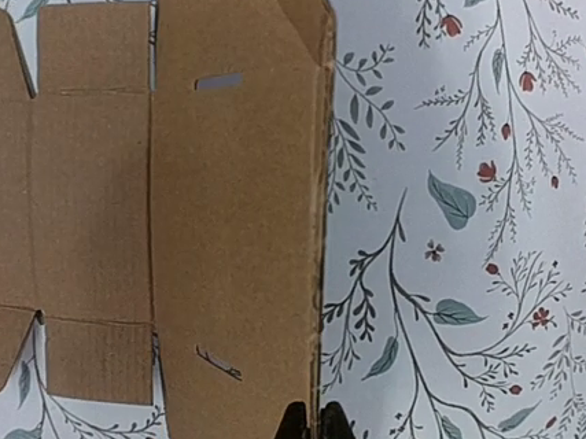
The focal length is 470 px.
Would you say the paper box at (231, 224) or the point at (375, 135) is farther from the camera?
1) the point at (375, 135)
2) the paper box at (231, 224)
1
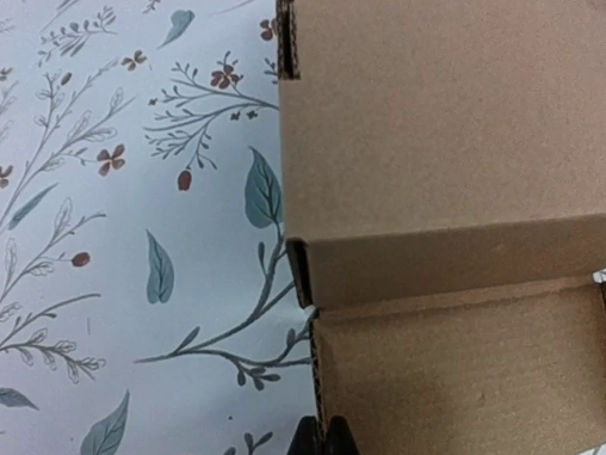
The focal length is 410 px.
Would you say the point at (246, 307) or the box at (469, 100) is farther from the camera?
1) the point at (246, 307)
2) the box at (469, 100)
1
